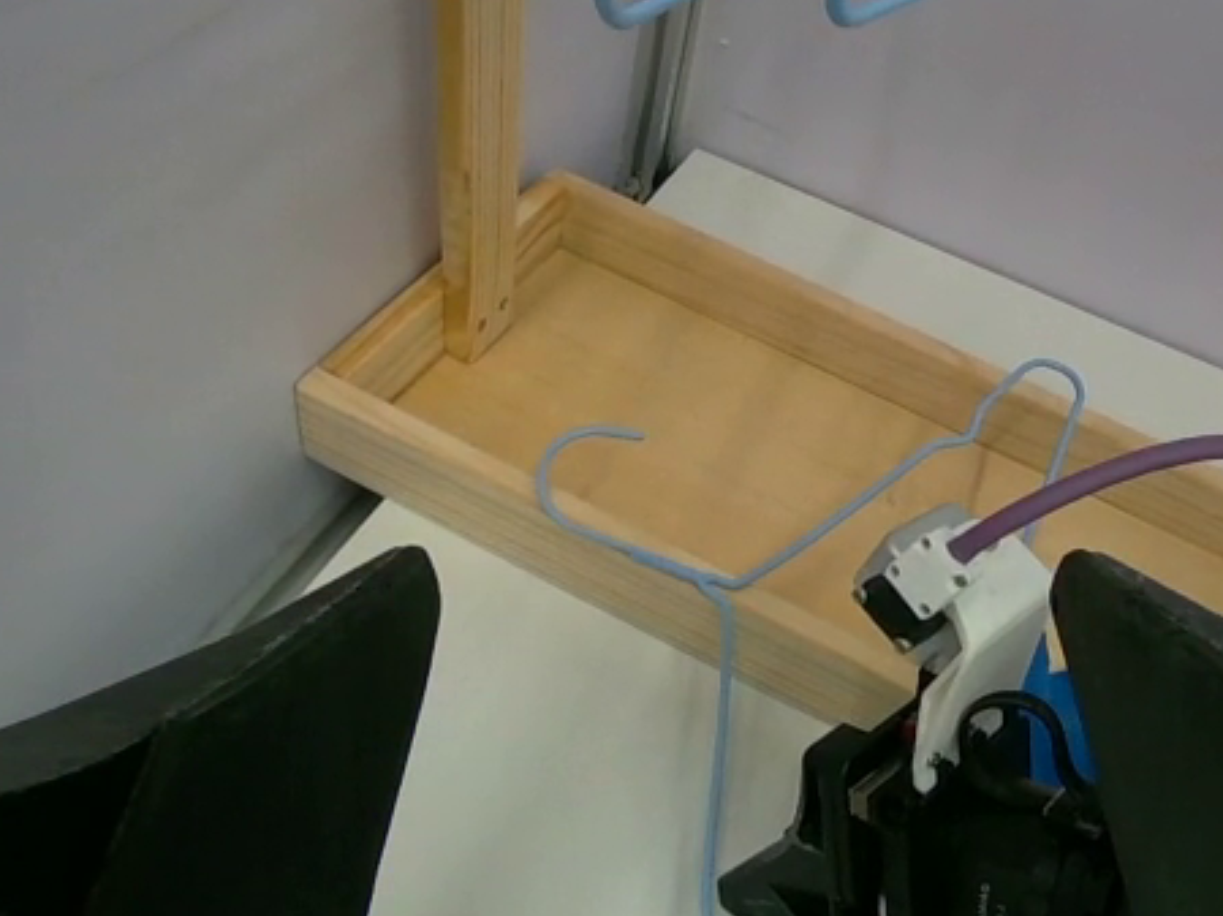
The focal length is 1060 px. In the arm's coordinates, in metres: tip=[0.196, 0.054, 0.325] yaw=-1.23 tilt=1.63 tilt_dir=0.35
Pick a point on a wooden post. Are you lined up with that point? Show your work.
Wooden post: pixel (476, 9)
Going straight down, the gripper lands: below the picture
Gap right in the picture ≈ -0.104 m
Gap up in the picture ≈ 0.347 m
Picture right, in the arm's axes = (cos(yaw), sin(yaw)) = (cos(-1.23), sin(-1.23)) = (0.334, -0.942)
Picture up, in the arm's axes = (-sin(yaw), cos(yaw)) = (0.942, 0.334)
Move = gap right · picture right + gap up · picture up = -0.104 · (0.334, -0.942) + 0.347 · (0.942, 0.334) = (0.292, 0.214) m
Goal = tip + move = (0.196, 0.054) + (0.292, 0.214) = (0.488, 0.268) m
Distance to move = √(0.292² + 0.214²) = 0.362 m
Lined up (within 0.02 m)? 0.362 ≥ 0.02, so no
